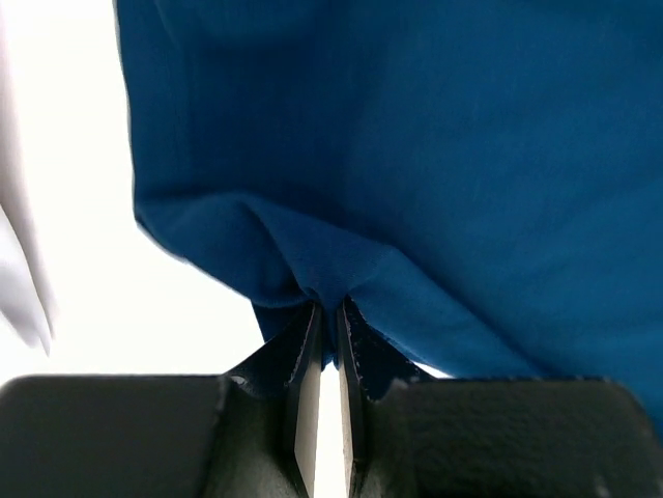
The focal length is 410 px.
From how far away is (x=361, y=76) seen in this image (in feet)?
0.50

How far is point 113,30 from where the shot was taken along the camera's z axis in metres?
0.15

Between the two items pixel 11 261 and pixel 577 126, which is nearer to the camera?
pixel 577 126

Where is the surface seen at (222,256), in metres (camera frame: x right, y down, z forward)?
(-0.046, 0.001, 0.166)

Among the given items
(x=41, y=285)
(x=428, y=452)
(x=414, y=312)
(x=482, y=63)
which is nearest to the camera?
(x=428, y=452)

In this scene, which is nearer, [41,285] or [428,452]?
[428,452]

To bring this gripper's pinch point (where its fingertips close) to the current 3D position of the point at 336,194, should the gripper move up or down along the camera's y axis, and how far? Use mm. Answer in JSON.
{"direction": "up", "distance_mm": 43}

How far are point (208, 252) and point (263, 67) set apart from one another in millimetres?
75

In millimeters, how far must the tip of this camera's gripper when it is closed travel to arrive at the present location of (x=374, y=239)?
43

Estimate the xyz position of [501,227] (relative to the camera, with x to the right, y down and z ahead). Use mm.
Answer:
(72, -12, 174)

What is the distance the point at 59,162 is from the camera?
0.572 feet

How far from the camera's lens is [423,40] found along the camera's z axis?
0.15 metres

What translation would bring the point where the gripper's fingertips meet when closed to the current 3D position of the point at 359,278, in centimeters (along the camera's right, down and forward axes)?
(1.1, -0.8, 0.5)

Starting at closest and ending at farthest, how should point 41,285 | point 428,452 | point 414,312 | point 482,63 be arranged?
point 428,452
point 482,63
point 414,312
point 41,285

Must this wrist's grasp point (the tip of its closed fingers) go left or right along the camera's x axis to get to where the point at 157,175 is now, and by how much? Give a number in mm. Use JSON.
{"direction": "left", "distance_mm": 71}

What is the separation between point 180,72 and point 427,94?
0.304ft

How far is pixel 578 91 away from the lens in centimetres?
15.0

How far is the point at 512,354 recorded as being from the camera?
191 mm

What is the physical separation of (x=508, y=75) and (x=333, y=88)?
0.214 feet

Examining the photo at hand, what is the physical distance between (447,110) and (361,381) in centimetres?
12.1

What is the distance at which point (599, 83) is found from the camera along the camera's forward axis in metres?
0.15

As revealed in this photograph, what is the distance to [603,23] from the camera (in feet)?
0.45

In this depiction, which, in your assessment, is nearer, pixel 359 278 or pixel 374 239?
pixel 359 278

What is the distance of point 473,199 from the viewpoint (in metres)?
0.17

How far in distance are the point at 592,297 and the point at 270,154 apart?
157 millimetres

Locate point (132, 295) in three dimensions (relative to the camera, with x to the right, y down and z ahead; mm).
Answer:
(-101, 20, 202)

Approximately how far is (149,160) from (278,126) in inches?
2.14
